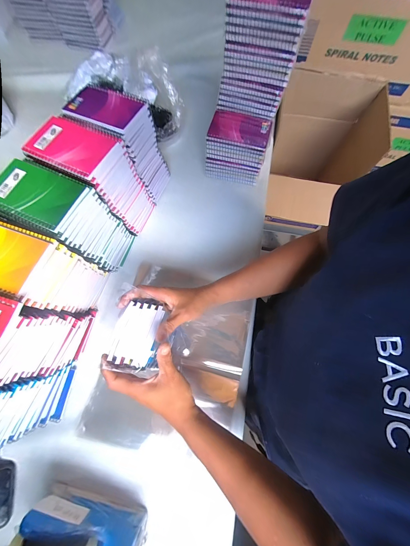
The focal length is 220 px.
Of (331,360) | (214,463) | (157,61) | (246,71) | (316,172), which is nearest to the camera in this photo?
(331,360)

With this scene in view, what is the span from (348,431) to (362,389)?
0.109ft

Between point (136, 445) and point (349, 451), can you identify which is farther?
point (136, 445)

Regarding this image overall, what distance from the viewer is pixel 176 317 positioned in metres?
0.327

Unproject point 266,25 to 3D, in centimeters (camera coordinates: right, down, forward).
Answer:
(9.9, -40.0, 36.3)

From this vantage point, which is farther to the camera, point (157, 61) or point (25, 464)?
point (157, 61)

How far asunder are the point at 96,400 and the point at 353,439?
40.6cm

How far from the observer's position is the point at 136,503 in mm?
357

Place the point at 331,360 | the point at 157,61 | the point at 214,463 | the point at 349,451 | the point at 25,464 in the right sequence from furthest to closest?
the point at 157,61 > the point at 25,464 > the point at 214,463 > the point at 331,360 > the point at 349,451

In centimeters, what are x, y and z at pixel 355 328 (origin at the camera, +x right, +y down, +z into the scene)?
(13.1, 4.8, 19.7)

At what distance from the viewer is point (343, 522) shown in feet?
0.601

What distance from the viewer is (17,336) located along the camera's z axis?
0.904ft

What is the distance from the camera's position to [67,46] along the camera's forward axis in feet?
2.508

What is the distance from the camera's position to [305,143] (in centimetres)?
92.8

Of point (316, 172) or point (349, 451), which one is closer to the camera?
point (349, 451)

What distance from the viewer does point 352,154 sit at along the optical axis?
94.7cm

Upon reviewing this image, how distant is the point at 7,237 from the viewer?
11.85 inches

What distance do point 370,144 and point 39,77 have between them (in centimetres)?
118.8

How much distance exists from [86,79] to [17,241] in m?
0.524

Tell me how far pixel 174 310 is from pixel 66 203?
8.52 inches

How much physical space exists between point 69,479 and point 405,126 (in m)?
1.320

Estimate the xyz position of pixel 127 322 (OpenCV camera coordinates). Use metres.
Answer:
(-0.113, 0.072, 0.327)

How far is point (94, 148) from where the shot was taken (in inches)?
13.85
